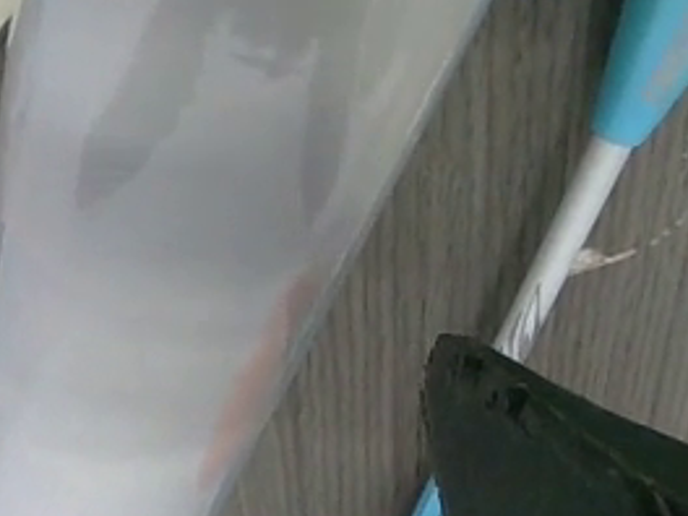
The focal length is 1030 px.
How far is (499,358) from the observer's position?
0.429 ft

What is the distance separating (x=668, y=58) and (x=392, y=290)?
84mm

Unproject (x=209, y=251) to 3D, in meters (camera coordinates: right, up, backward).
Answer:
(-0.021, 0.001, -0.157)

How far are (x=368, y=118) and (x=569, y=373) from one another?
11.2cm

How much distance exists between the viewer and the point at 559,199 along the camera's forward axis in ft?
0.681

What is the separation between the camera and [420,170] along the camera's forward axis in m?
0.207

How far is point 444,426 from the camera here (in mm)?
142

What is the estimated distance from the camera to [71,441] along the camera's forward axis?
7.59 inches

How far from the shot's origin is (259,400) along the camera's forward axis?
0.193 meters

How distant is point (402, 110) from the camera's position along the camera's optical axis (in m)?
0.149

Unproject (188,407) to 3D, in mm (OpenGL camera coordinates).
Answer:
(-28, -27, -185)

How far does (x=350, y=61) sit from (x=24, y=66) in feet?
0.168

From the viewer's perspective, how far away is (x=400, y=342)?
24.0 cm

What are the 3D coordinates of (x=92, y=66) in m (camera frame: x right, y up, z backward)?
(-0.035, 0.027, -0.140)

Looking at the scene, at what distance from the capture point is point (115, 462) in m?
0.195

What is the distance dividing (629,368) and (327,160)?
4.43 inches

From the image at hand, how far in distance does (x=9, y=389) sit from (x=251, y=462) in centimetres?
10.0

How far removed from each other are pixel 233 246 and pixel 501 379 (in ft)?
0.166
